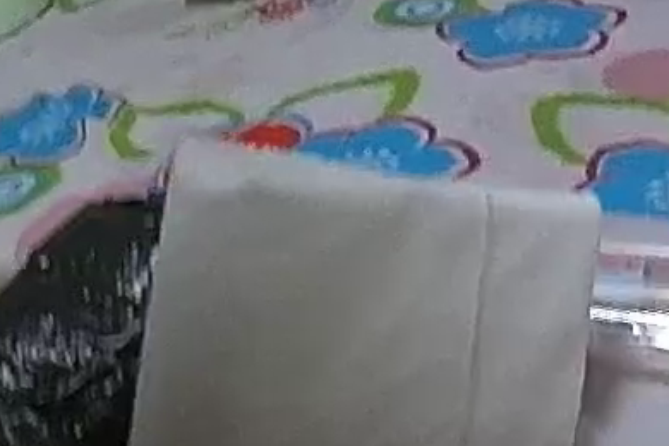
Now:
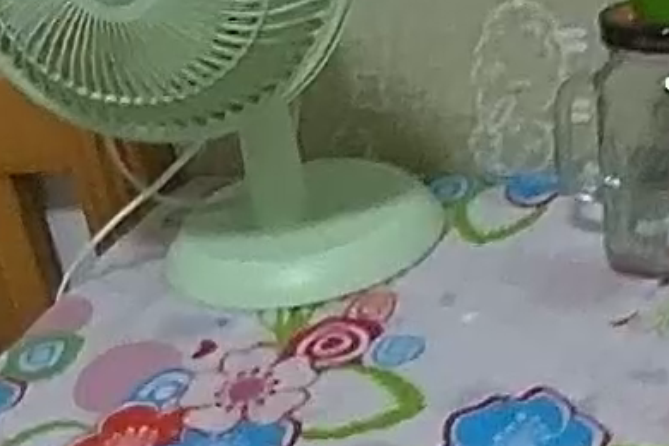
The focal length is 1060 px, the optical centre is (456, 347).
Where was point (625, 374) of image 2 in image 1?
[161, 64]
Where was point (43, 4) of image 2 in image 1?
out of view
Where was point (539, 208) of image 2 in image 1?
out of view
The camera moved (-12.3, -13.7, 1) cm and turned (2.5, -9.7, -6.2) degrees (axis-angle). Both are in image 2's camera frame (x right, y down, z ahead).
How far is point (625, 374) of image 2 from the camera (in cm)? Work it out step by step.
Match in image 1: (161, 64)
Lens distortion: too large to triangulate
Estimated depth: about 49.5 cm
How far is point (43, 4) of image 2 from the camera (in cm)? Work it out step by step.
Match in image 1: out of view, so can't triangulate
Estimated depth: about 46.8 cm
